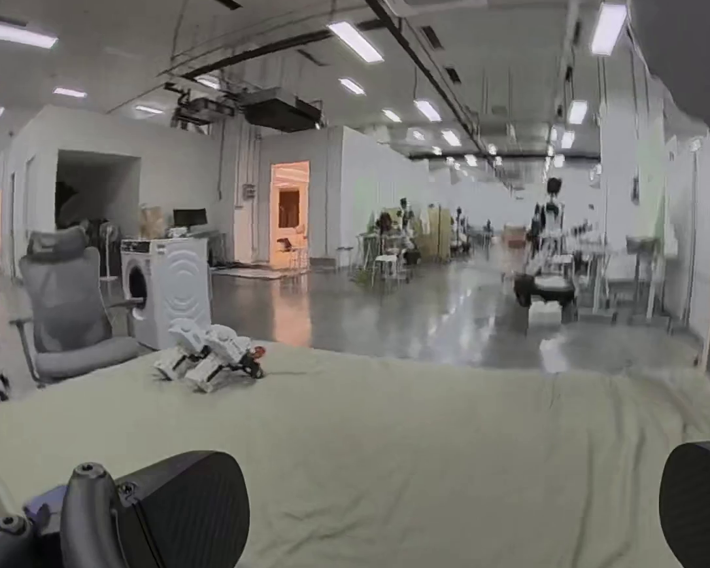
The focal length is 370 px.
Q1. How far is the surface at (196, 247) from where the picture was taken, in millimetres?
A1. That's 2966 millimetres.

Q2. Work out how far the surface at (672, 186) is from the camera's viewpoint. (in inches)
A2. It's roughly 112.5 inches from the lens.

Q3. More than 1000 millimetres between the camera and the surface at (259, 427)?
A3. No

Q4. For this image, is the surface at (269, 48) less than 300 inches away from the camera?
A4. Yes

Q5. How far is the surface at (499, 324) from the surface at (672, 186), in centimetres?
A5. About 249.9 centimetres apart.

